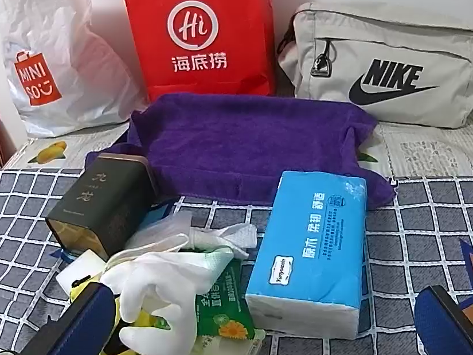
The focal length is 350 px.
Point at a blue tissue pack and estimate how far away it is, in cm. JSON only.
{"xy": [304, 282], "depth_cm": 26.1}
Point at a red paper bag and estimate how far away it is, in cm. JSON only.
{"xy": [199, 10], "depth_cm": 50.1}
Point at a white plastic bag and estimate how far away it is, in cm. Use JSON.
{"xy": [68, 80], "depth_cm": 50.0}
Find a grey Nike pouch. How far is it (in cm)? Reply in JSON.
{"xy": [406, 65], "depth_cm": 49.6}
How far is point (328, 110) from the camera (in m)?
0.531
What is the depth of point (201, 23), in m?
0.515
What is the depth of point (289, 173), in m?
0.367
